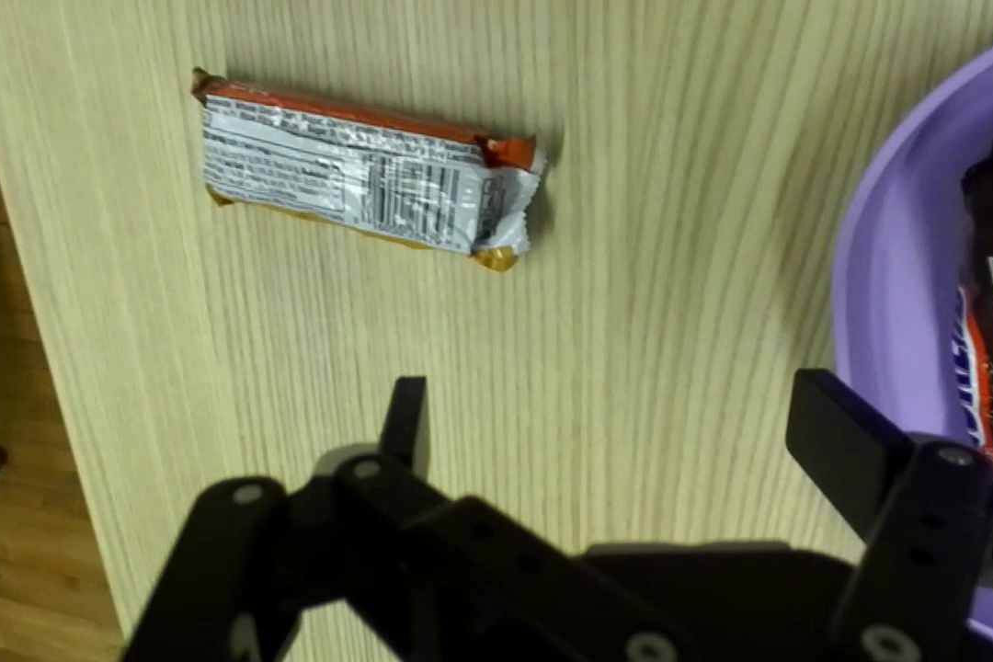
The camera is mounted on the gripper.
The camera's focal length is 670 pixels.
The longest measurement of the silver-and-orange bar is around 11.0 cm.
To fit around the silver-and-orange bar, the fingers should spread 3.8 cm.
Along the camera's viewing axis, the silver-and-orange bar is 21.0 cm out.
